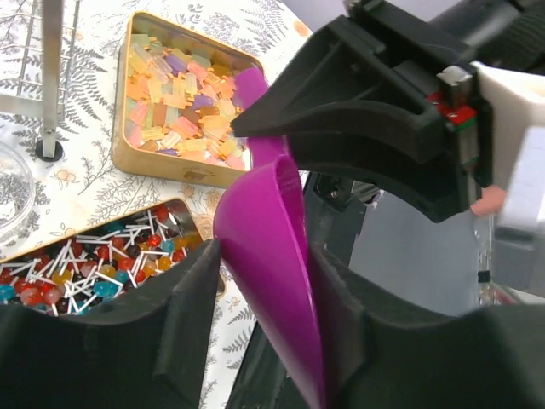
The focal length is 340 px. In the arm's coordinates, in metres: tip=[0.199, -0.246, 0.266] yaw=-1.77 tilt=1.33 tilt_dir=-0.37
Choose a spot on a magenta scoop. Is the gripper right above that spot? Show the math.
Magenta scoop: pixel (260, 213)
Going straight down, the gripper lands at: (130, 304)
Gap right in the picture ≈ -0.015 m, after correcting for the viewing angle (in raw pixels, the point is right of the landing spot)
Gap up in the picture ≈ 0.006 m
Picture right, in the arm's axes = (cos(yaw), sin(yaw)) = (cos(-1.77), sin(-1.77)) = (-0.198, -0.980)
Picture up, in the arm's axes = (-sin(yaw), cos(yaw)) = (0.980, -0.198)
Move = gap right × picture right + gap up × picture up = -0.015 × (-0.198, -0.980) + 0.006 × (0.980, -0.198) = (0.009, 0.014) m
Target = tip + move = (0.199, -0.246) + (0.009, 0.014) = (0.208, -0.232) m
Length of the move = √(0.009² + 0.014²) = 0.017 m
Lined up (within 0.02 m)? 0.017 < 0.02, so yes
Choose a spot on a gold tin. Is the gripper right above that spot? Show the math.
Gold tin: pixel (129, 159)
Going straight down, the gripper lands at: (130, 304)
Gap right in the picture ≈ -0.031 m
Gap up in the picture ≈ 0.140 m
Picture right, in the arm's axes = (cos(yaw), sin(yaw)) = (cos(-1.77), sin(-1.77)) = (-0.198, -0.980)
Picture up, in the arm's axes = (-sin(yaw), cos(yaw)) = (0.980, -0.198)
Move = gap right × picture right + gap up × picture up = -0.031 × (-0.198, -0.980) + 0.140 × (0.980, -0.198) = (0.143, 0.003) m
Target = tip + move = (0.199, -0.246) + (0.143, 0.003) = (0.342, -0.243) m
Length of the move = √(0.143² + 0.003²) = 0.143 m
Lined up (within 0.02 m)? 0.143 ≥ 0.02, so no
